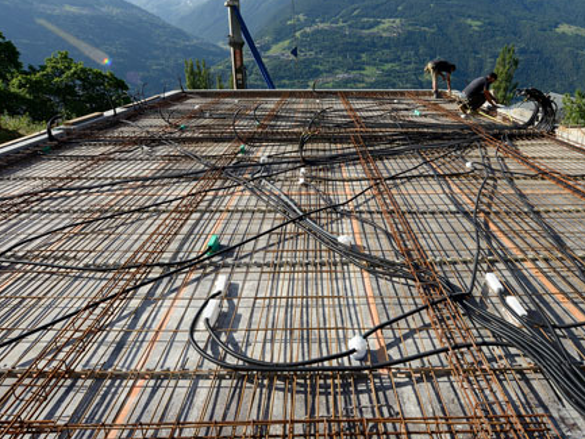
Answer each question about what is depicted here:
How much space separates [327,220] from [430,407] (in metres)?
3.30

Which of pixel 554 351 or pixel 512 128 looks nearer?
pixel 554 351

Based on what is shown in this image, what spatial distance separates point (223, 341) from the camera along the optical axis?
3759 millimetres

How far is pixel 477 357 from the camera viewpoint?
3.35 meters

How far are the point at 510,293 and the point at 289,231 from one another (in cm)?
304

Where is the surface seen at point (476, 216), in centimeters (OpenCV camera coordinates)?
(286, -5, 550)

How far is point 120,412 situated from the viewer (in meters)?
3.20

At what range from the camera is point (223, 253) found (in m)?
5.13

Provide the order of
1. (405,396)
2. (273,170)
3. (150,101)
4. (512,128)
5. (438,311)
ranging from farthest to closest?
1. (150,101)
2. (512,128)
3. (273,170)
4. (438,311)
5. (405,396)

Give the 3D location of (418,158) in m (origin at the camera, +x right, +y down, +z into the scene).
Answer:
(2.93, -1.42, 8.28)

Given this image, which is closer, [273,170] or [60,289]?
[60,289]

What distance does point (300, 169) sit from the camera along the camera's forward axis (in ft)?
25.4

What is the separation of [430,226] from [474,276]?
1.60 m

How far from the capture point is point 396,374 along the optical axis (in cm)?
331

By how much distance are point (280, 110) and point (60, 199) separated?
26.5 feet

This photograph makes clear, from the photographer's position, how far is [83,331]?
3.99 meters

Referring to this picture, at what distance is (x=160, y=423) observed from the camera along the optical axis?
303 cm

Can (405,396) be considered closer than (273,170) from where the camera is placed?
Yes

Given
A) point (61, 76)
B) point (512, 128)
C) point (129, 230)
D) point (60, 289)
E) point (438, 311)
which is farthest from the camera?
point (61, 76)

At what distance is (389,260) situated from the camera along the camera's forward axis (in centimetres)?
482

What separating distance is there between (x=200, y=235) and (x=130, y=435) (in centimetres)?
302

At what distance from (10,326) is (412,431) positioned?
13.4 feet

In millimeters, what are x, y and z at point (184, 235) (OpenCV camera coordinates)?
(-1566, 224, 5686)
